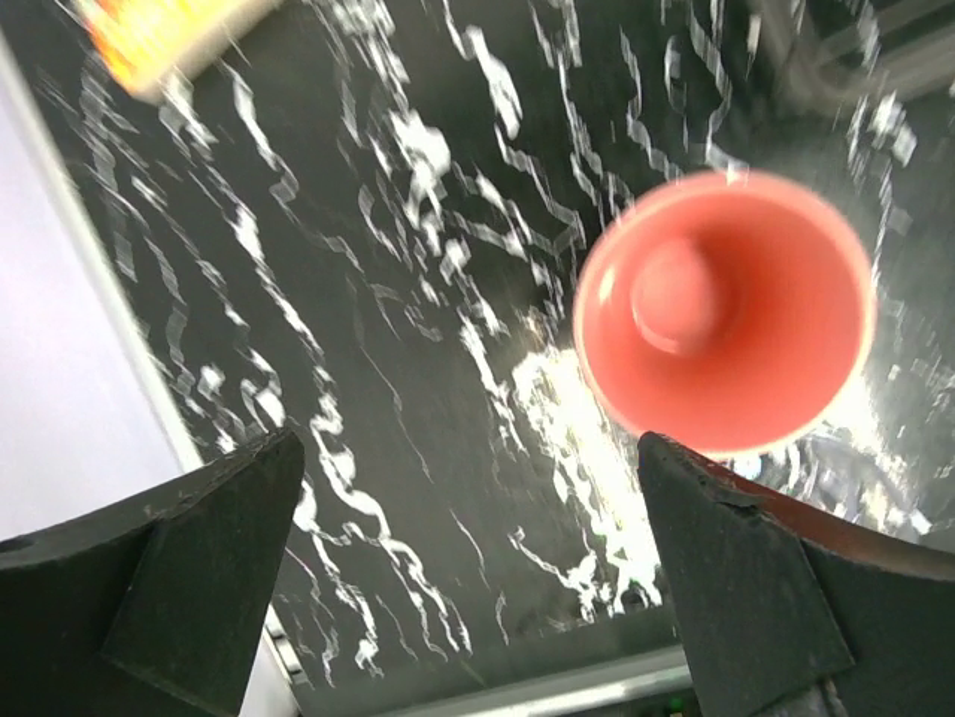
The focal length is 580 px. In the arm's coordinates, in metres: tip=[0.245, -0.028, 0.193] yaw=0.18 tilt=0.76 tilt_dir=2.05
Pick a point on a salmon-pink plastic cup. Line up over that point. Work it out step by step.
Salmon-pink plastic cup: pixel (724, 306)
Spot straight below the gripper: (565, 352)
Offset right in the picture ≈ 0.080 m
Offset up in the picture ≈ 0.028 m
Picture right, in the arm's axes = (cos(yaw), sin(yaw)) = (cos(0.18), sin(0.18)) = (0.984, 0.179)
Picture up, in the arm's axes = (-sin(yaw), cos(yaw)) = (-0.179, 0.984)
Move = offset right · picture right + offset up · picture up = 0.080 · (0.984, 0.179) + 0.028 · (-0.179, 0.984) = (0.074, 0.042) m
New position = tip + move = (0.245, -0.028) + (0.074, 0.042) = (0.319, 0.014) m
Length of the move = √(0.074² + 0.042²) = 0.085 m
Already lined up (within 0.02 m)? 0.085 ≥ 0.02, so no
